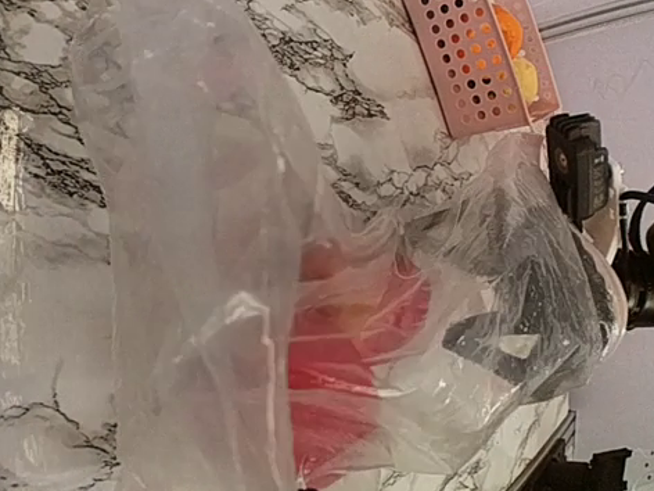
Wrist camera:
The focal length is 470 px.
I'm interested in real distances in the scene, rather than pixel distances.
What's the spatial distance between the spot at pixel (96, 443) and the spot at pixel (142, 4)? Around 20.2 cm.
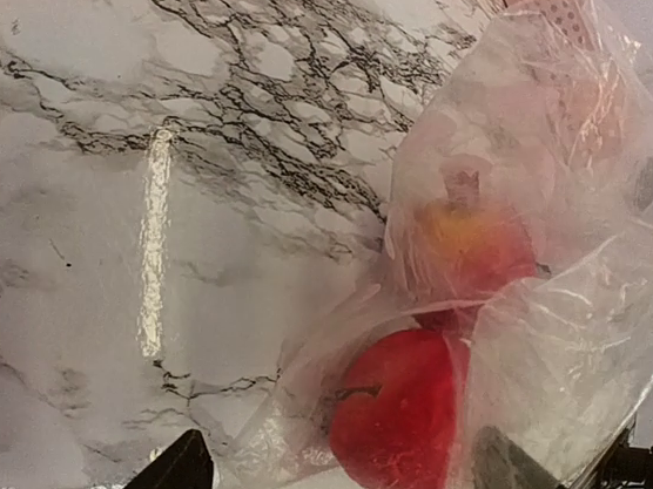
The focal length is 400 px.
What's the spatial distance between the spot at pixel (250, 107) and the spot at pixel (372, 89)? Around 8.2 cm.
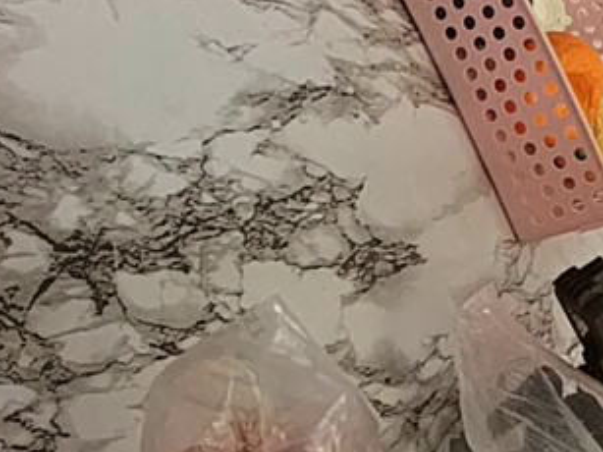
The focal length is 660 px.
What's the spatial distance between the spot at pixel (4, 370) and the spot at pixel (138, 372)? Around 5.1 cm.
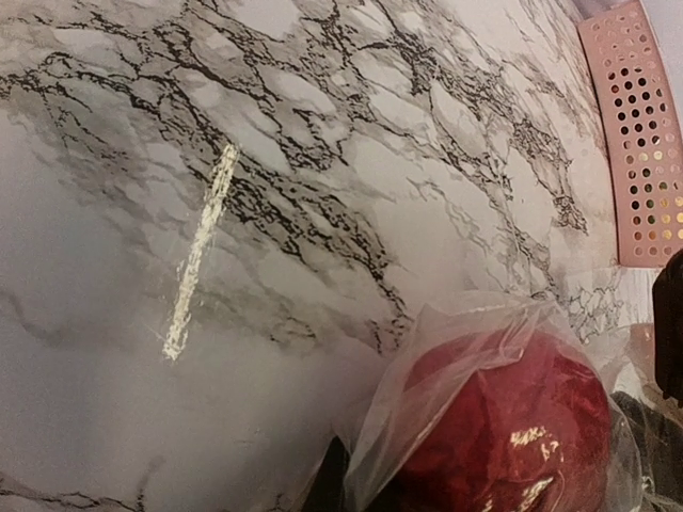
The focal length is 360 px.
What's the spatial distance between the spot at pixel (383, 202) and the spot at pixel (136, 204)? Around 7.4 cm.
